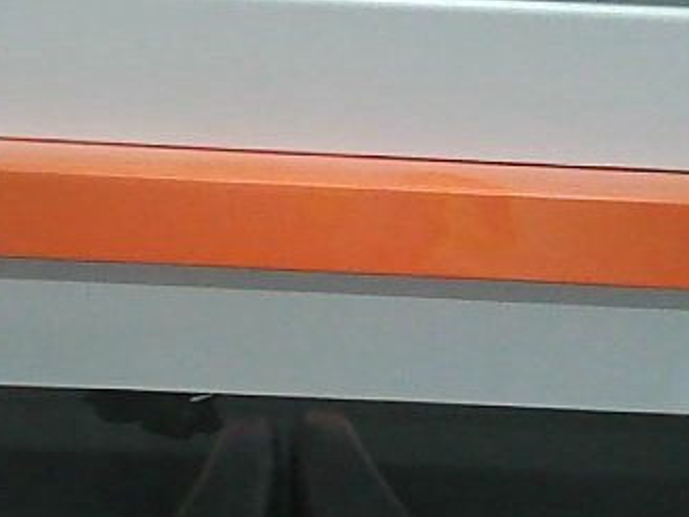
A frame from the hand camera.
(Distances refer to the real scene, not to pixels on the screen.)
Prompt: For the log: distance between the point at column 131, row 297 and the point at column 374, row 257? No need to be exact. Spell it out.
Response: six centimetres

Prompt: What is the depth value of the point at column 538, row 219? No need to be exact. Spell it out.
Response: twenty-three centimetres

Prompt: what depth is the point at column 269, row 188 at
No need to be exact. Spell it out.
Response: twenty-two centimetres

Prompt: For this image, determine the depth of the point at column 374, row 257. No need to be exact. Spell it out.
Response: twenty-three centimetres

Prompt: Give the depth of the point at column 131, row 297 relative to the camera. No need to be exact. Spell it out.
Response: twenty-four centimetres

